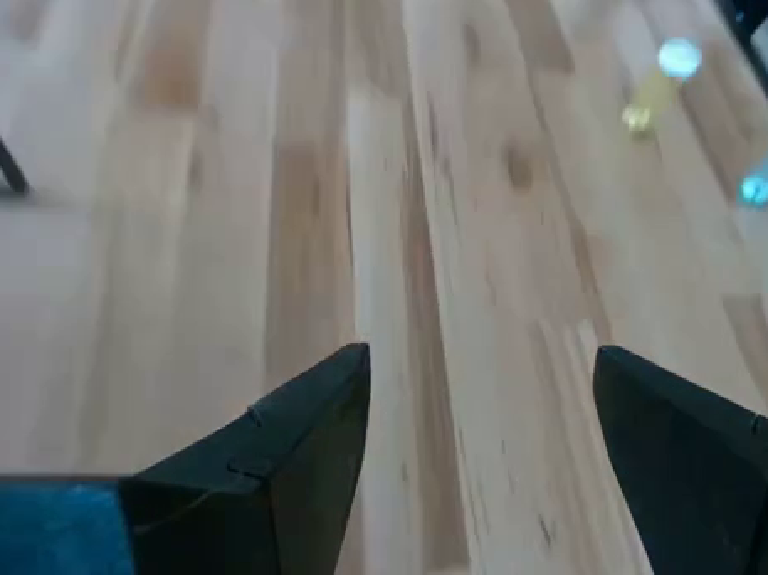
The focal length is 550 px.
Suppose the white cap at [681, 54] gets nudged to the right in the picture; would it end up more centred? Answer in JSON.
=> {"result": "no"}
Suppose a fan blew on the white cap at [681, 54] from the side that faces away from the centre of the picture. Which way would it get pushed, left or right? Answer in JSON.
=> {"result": "left"}
